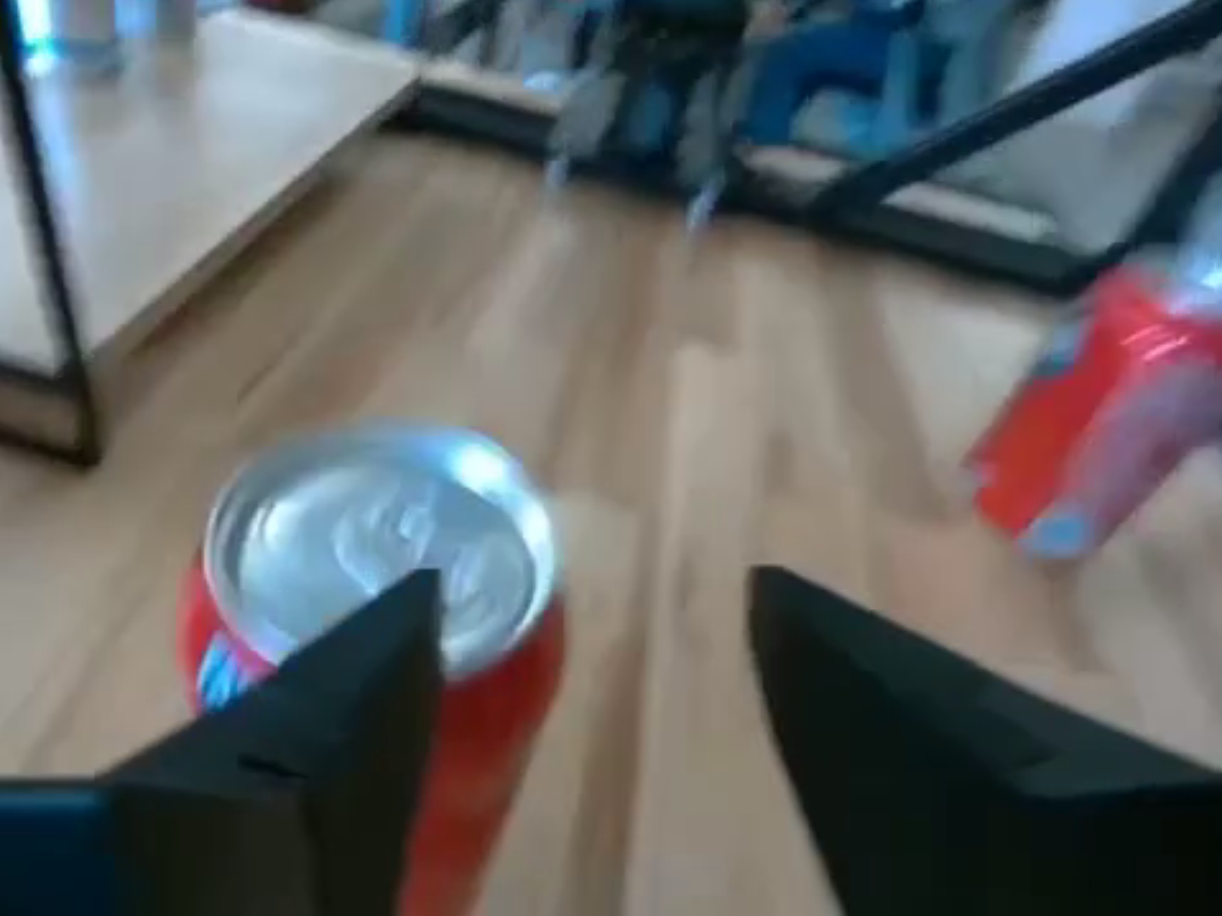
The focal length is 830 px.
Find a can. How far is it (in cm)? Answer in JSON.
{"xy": [1139, 381], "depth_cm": 29.9}
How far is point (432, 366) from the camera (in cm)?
38.7
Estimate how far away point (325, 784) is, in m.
0.061
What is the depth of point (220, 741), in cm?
6.2
